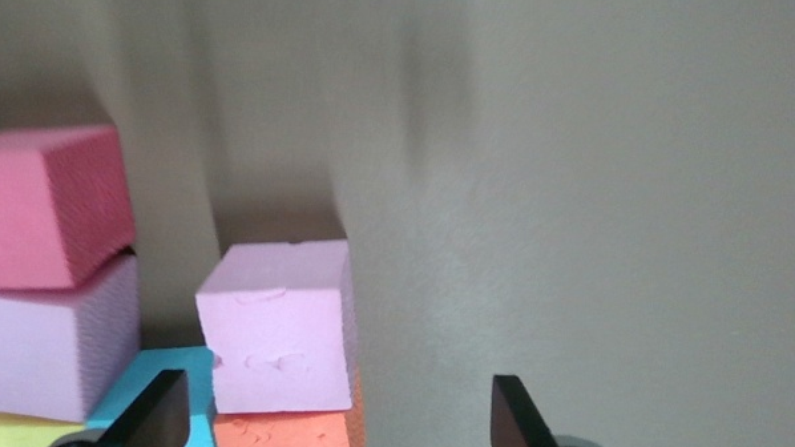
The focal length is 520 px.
1. Someone told to hand over the left one of the pink cube located at <277, 313> and the pink block located at <37, 200>, as seen in this photo, gives the pink cube located at <277, 313>. Was that wrong?
yes
2. Counting sideways only, which of the pink cube located at <277, 313> or the pink block located at <37, 200> sits farther from the right side of the frame?
the pink block
